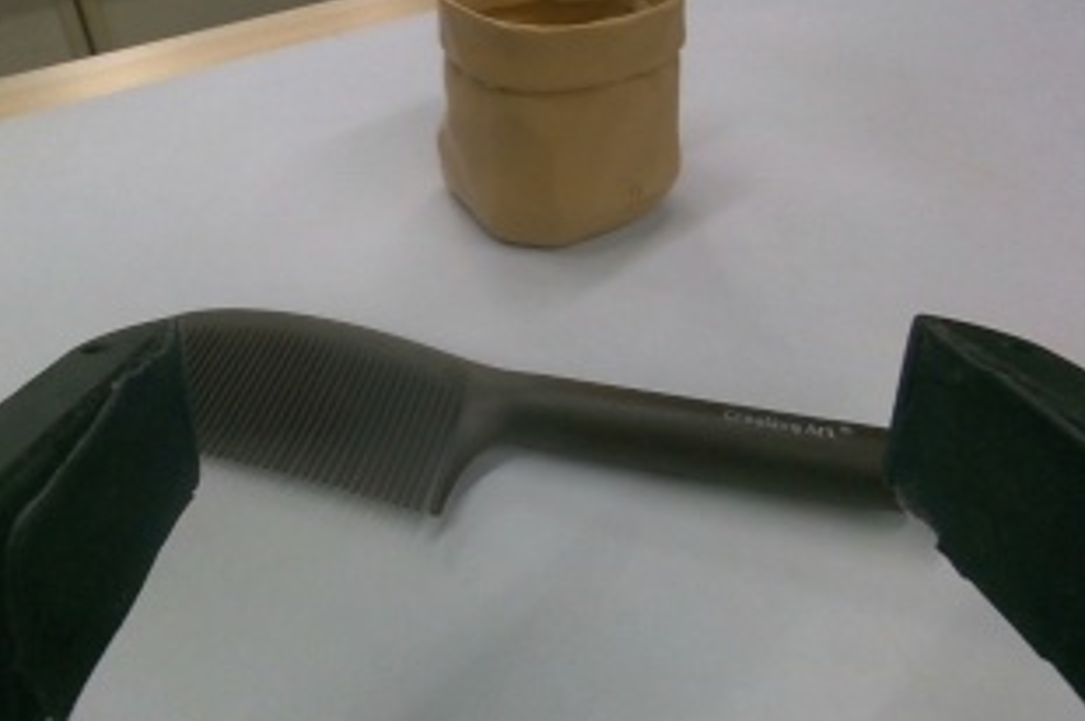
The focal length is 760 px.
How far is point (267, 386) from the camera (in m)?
0.205
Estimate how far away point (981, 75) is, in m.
0.368
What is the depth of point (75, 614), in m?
0.069
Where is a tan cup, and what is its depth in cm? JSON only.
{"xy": [558, 141], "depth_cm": 23.1}
